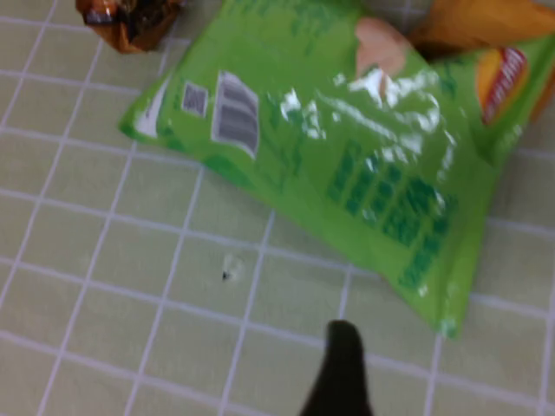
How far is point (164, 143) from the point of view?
0.929ft

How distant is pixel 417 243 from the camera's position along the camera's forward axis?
0.23m

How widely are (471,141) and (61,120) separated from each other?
24.2 centimetres

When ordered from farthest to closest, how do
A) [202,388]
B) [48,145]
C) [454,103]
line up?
[48,145] → [202,388] → [454,103]

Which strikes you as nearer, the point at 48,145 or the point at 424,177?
the point at 424,177

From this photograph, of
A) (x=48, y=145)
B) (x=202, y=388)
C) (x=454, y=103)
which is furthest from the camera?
(x=48, y=145)

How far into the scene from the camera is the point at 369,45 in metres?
0.23

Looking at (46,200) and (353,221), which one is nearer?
(353,221)

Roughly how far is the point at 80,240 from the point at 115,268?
29mm

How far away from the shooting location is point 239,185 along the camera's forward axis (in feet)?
0.90

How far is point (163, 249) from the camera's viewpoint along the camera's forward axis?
11.69 inches

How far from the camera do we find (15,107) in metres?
0.34

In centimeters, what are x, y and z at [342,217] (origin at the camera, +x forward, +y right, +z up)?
(24.7, 3.2, 0.1)

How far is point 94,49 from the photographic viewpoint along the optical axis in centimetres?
34.2

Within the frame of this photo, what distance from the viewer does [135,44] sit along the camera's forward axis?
32.6 cm

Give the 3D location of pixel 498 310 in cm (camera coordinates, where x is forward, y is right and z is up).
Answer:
(26.0, 10.9, -4.5)

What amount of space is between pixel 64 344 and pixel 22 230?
0.07 meters

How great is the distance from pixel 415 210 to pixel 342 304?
70 mm

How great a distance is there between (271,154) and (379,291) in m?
0.09

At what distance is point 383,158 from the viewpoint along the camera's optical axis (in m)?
0.23

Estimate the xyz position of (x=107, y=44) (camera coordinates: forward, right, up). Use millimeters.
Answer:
(343, -109, 113)

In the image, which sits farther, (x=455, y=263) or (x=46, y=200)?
(x=46, y=200)

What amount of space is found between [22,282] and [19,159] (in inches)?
3.10
